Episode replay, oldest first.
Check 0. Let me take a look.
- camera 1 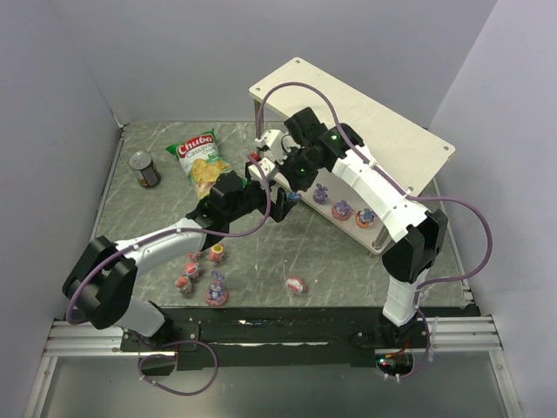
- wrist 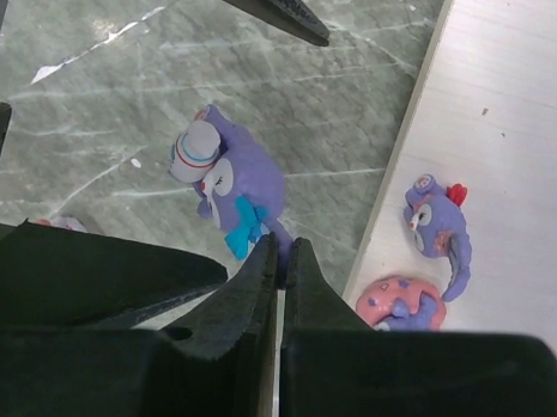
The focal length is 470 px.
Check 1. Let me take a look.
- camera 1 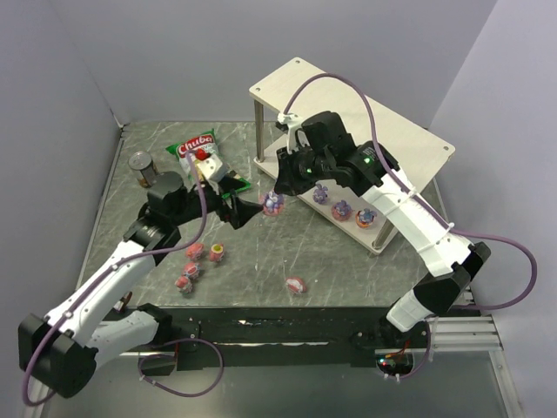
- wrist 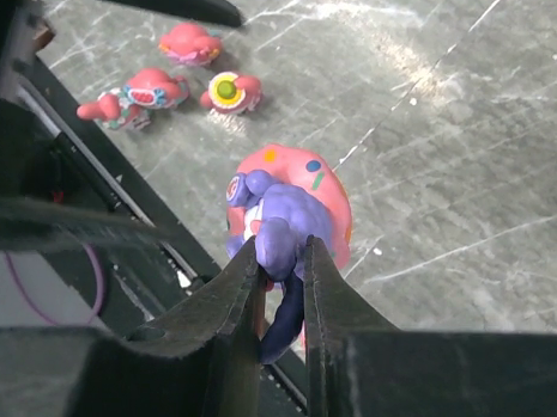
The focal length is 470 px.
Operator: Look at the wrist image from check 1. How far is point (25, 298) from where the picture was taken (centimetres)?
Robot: 59.1 cm.
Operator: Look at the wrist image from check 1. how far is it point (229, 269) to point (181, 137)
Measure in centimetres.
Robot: 41.5 cm.
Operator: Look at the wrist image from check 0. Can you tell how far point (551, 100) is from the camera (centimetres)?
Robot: 28.2 cm.
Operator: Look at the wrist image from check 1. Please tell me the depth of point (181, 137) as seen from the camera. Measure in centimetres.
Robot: 50.7 cm.
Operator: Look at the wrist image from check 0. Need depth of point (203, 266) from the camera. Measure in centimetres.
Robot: 16.9 cm.
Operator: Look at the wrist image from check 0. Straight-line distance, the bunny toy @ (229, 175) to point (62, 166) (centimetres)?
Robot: 24.0 cm.
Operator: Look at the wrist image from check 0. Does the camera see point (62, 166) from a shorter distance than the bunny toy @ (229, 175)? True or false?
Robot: False.
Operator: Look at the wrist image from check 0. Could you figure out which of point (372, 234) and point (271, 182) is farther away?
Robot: Point (372, 234).
